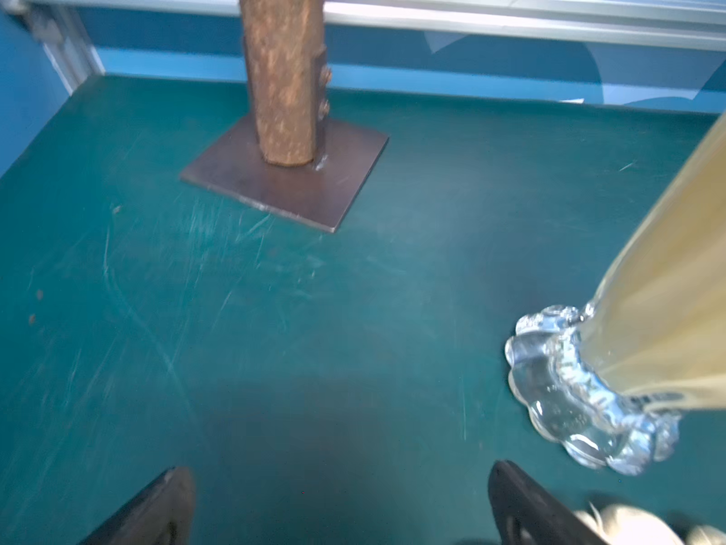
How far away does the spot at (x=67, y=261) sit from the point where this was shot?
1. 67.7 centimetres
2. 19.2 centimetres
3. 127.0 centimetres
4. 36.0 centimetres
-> 2
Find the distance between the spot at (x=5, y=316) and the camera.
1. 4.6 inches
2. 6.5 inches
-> 2
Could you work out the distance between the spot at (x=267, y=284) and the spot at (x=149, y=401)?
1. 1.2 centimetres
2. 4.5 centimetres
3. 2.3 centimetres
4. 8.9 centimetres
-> 4
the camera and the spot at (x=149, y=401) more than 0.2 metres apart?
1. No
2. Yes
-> 1
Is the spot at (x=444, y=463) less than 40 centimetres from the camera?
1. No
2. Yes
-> 2
